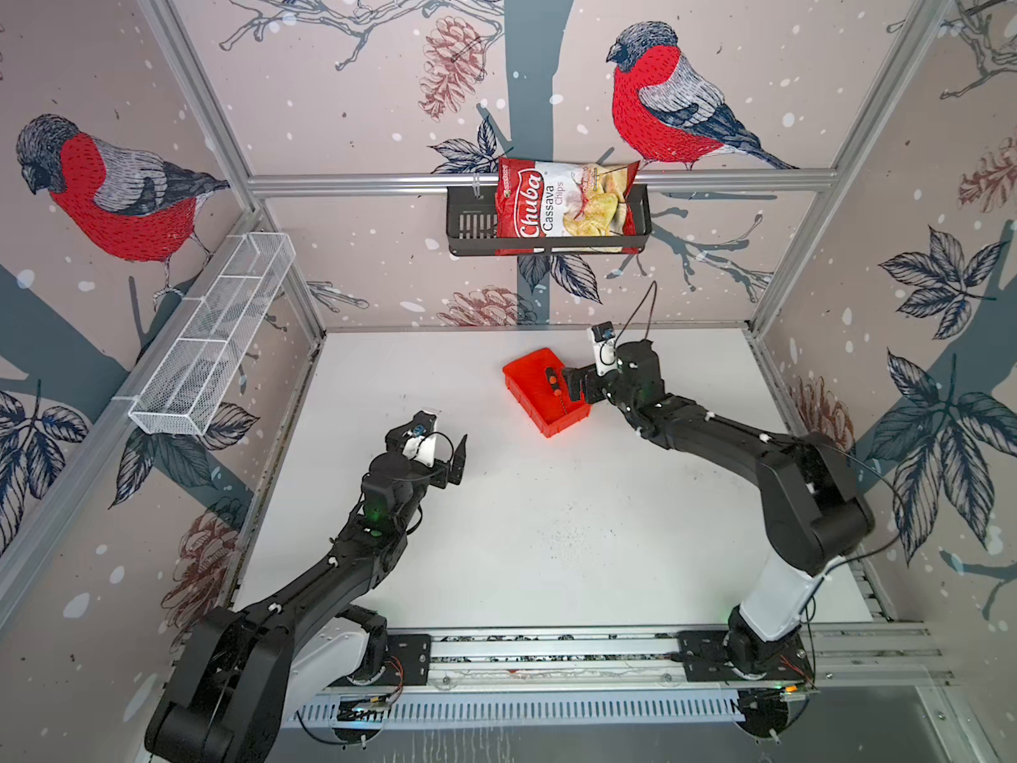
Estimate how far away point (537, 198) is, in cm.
89.0
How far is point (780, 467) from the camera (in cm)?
48.8
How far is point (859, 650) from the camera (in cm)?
76.7
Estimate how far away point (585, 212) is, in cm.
89.2
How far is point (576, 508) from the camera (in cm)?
91.3
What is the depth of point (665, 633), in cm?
77.9
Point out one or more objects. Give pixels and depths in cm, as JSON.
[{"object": "red cassava chips bag", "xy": [536, 198], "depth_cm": 89.1}]
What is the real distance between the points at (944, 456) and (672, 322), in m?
0.65
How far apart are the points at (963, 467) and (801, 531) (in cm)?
43.9
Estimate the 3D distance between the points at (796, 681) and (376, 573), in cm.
67.1
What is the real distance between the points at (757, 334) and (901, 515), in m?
0.57
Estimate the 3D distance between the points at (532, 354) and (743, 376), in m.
0.53
